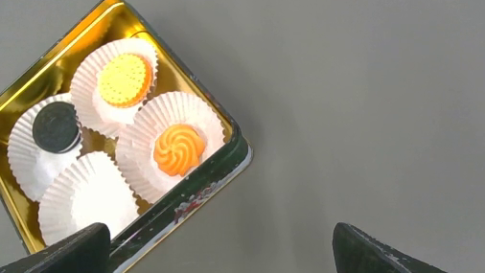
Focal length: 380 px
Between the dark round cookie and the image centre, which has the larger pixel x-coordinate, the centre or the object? the centre
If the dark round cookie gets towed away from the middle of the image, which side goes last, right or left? right
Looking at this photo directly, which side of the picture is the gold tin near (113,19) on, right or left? left
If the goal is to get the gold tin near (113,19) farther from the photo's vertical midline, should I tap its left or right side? right
